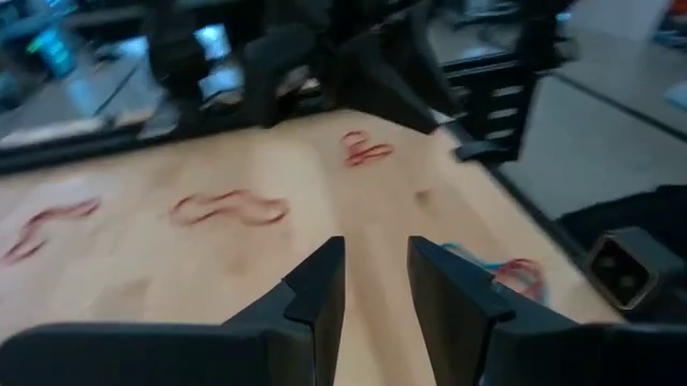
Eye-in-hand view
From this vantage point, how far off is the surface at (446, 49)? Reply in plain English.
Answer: It's 113.3 inches away.
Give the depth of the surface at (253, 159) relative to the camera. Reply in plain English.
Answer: Somewhere near 19.2 inches.
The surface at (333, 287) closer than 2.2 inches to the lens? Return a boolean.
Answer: false
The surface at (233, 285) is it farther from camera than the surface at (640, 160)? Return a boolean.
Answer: false
